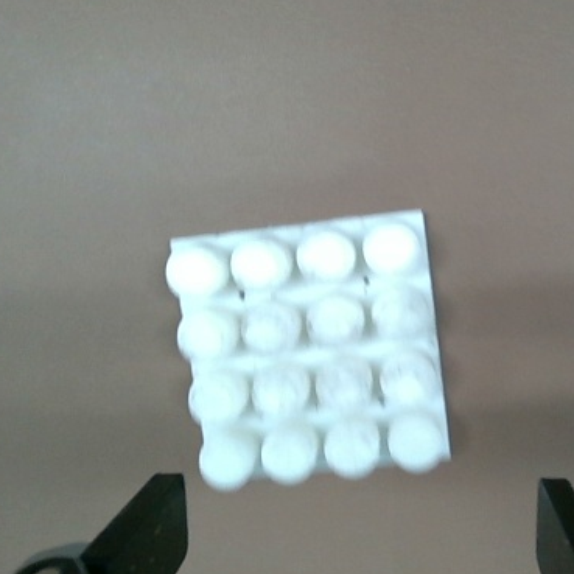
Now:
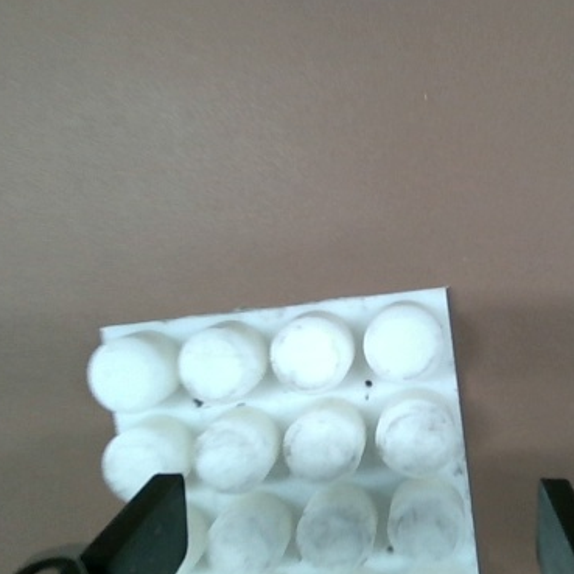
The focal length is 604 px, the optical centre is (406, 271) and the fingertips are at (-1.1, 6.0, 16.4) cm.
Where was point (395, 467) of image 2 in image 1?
[386, 337]
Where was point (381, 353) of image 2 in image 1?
[376, 256]
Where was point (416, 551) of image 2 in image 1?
[400, 397]
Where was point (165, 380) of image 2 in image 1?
[220, 276]
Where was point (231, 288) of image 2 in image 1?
[265, 210]
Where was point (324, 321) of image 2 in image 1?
[335, 232]
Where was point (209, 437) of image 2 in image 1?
[253, 317]
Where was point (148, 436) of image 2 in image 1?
[210, 315]
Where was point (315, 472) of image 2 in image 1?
[329, 339]
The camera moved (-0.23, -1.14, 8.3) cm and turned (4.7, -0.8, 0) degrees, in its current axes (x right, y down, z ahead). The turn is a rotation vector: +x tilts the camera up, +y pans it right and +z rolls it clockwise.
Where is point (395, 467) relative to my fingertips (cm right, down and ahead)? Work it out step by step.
In image 1: (386, 337)
Lens distortion: small
Without the rotation = (386, 337) rotated by (-4.7, 0.8, 0) degrees = (394, 388)
Disparity in y = 388 − 467 = -79 px
Pixels from centre = 388 − 271 = 117 px
Depth = (focal length × move down − pixels from centre × move ahead) ÷ disparity = (604 × (-1.14) − 117 × 8.3) ÷ (-79) = (-688.56 − 971.1) ÷ (-79) = -1659.66 ÷ (-79) = 21.0 cm
Right of the camera = (x − centre x) × depth ÷ focal length = (395 − 406) × 21.0 ÷ 604 = -0.4 cm
Down from the camera = (y − centre y) × depth ÷ focal length = (467 − 271) × 21.0 ÷ 604 = 6.8 cm
Offset = (right, down, depth) − fingertips = (-0.4, 6.8, 21.0) − (-1.1, 6.0, 16.4) = (0.7, 0.8, 4.6) cm
Would closing now pinch that exact spot? no
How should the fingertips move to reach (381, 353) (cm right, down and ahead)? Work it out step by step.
In image 1: (376, 256)
Lens distortion: small
Without the rotation = (376, 256) rotated by (-4.7, 0.8, 0) degrees = (384, 306)
Disparity in y = 306 − 353 = -47 px
Pixels from centre = 306 − 271 = 35 px
Depth = (focal length × move down − pixels from centre × move ahead) ÷ disparity = (604 × (-1.14) − 35 × 8.3) ÷ (-47) = (-688.56 − 290.5) ÷ (-47) = -979.06 ÷ (-47) = 20.8 cm
Right of the camera = (x − centre x) × depth ÷ focal length = (381 − 406) × 20.8 ÷ 604 = -0.9 cm
Down from the camera = (y − centre y) × depth ÷ focal length = (353 − 271) × 20.8 ÷ 604 = 2.8 cm
Offset = (right, down, depth) − fingertips = (-0.9, 2.8, 20.8) − (-1.1, 6.0, 16.4) = (0.2, -3.2, 4.4) cm
Would closing now pinch that exact spot? no
